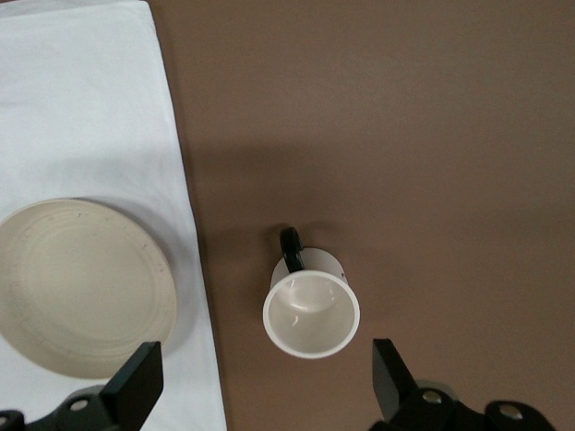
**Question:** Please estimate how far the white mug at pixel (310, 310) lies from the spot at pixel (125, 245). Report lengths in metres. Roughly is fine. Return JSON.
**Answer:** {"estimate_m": 0.23}

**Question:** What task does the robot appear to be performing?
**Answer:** Reaching for a mug

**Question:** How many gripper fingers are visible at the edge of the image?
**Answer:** Two gripper fingers

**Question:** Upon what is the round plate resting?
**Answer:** The round plate is resting on a white cloth.

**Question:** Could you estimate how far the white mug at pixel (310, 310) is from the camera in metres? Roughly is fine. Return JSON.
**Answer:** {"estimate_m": 0.44}

